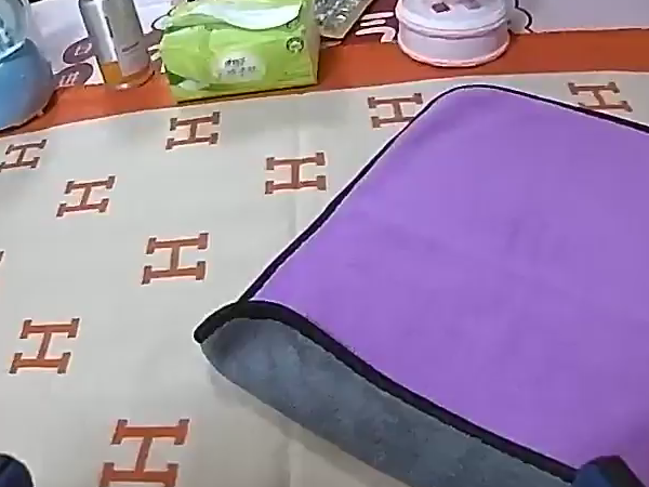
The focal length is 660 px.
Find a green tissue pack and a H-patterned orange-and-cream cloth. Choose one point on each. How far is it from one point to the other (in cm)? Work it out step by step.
Green tissue pack: pixel (230, 44), depth ~ 54.5 cm
H-patterned orange-and-cream cloth: pixel (2, 293), depth ~ 46.4 cm
Offset across the image ~ 26.8 cm
Depth offset = 54.5 - 46.4 = 8.1 cm
Straight-line distance = sqrt(offset across the image**2 + depth offset**2) = sqrt(26.8**2 + 8.1**2) = 28.0 cm
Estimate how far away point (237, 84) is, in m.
0.570
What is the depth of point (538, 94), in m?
0.523
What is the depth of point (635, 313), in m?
0.363
